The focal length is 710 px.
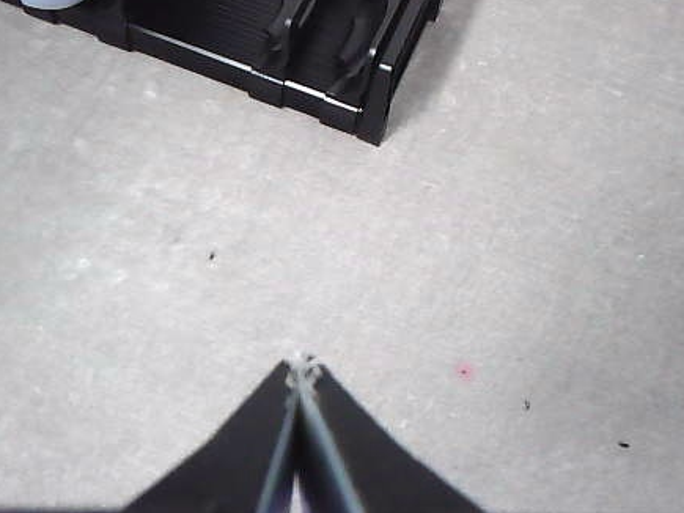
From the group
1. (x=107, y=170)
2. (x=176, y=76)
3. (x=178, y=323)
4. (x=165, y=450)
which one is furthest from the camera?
(x=176, y=76)

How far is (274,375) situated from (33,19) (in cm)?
44.4

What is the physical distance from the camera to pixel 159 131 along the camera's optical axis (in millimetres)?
447

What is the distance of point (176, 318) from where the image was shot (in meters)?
0.404

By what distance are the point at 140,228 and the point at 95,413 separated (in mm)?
110

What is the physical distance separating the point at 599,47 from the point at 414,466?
0.455 meters

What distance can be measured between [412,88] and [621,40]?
0.147 meters

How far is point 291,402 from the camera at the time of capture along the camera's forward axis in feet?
0.364

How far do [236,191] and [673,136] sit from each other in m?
0.278

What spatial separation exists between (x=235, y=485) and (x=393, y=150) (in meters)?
0.381

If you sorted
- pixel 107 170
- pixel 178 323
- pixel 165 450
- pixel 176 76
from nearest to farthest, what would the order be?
pixel 165 450
pixel 178 323
pixel 107 170
pixel 176 76

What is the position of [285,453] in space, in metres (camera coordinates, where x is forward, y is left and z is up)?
(0.107, 0.009, -0.030)

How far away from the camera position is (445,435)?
389 mm

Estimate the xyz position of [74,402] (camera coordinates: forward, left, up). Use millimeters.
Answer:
(384, 146, -80)

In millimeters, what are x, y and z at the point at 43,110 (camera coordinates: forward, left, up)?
(448, 193, 94)

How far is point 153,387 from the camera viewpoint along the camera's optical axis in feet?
1.279

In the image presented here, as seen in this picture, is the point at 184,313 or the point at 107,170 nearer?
the point at 184,313

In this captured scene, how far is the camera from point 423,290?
418 millimetres

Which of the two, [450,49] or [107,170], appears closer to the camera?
[107,170]

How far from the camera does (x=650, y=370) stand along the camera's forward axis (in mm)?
406

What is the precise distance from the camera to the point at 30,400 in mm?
383

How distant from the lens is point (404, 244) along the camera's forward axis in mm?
428

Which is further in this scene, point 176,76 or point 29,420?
point 176,76
